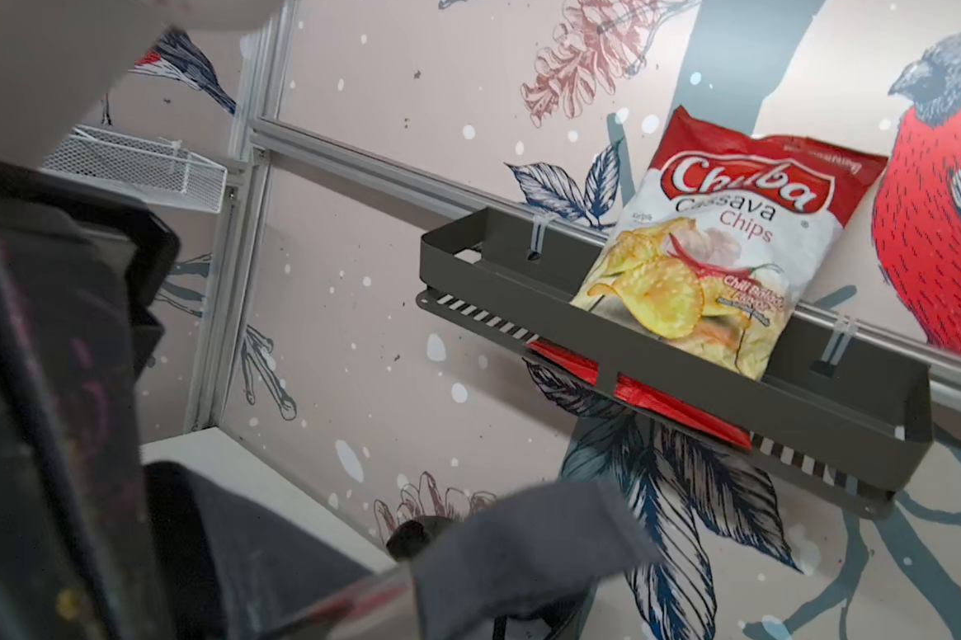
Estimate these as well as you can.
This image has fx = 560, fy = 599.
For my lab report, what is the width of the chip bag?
I'd estimate 16.1 cm.
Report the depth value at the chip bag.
It's roughly 44.6 cm from the lens.
